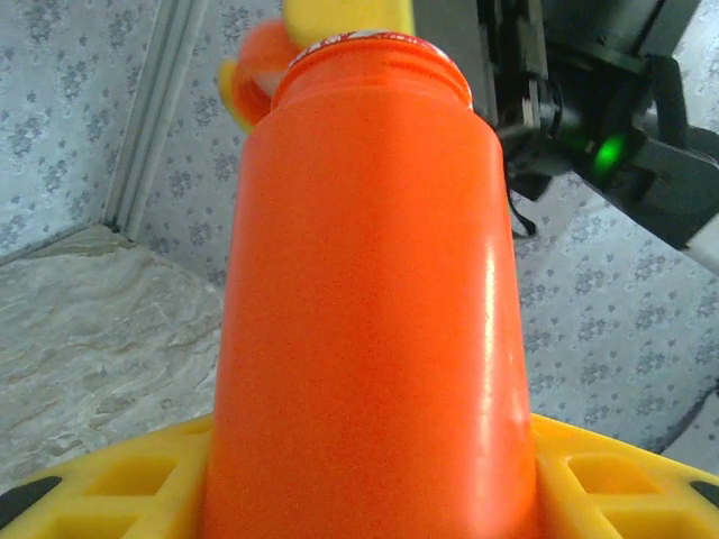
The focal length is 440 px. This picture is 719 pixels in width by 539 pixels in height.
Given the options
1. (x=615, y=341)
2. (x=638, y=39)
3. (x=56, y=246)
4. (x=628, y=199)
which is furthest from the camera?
(x=615, y=341)

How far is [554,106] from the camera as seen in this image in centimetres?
21.9

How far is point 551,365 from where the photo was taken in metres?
0.746

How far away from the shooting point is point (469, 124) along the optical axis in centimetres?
7.3

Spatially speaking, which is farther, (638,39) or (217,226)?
(217,226)

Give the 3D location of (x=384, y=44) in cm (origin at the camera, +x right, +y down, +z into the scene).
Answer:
(0.3, -3.9, 7.6)

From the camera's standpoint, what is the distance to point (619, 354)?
2.355ft

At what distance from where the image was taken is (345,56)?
0.252 ft

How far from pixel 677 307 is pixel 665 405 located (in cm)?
18.6

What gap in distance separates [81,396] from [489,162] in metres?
0.513

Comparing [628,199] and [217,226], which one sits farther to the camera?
[217,226]

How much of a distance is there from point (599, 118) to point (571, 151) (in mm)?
24

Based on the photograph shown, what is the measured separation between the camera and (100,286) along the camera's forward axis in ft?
1.915

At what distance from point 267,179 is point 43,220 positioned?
0.665 metres

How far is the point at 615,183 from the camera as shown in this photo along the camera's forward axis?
0.236 metres

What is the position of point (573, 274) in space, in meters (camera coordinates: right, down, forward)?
(0.323, 0.007, 0.680)

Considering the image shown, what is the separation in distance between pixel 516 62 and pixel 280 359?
15.2 centimetres

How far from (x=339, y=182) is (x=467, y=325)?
0.027 m

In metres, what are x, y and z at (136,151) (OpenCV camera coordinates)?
(-0.351, -0.183, 0.672)

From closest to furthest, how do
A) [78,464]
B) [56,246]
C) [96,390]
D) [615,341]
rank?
[78,464]
[96,390]
[56,246]
[615,341]

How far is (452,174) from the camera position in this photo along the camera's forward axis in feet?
0.222

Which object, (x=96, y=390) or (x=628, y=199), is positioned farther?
(x=96, y=390)

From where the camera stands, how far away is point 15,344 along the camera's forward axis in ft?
1.517
